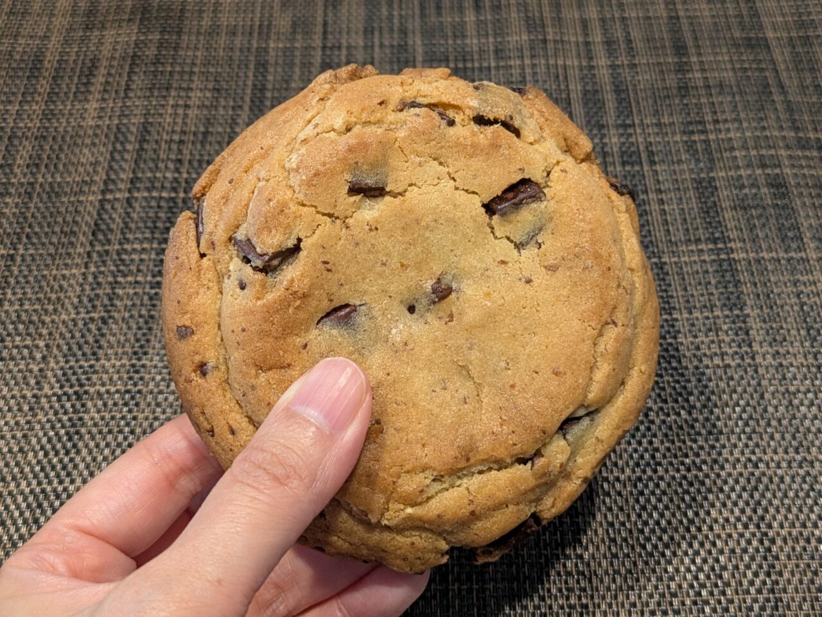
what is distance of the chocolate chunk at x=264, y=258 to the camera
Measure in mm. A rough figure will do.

around 191 mm

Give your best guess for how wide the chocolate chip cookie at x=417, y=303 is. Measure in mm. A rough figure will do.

around 110 mm

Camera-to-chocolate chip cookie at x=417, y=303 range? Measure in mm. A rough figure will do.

around 194 mm

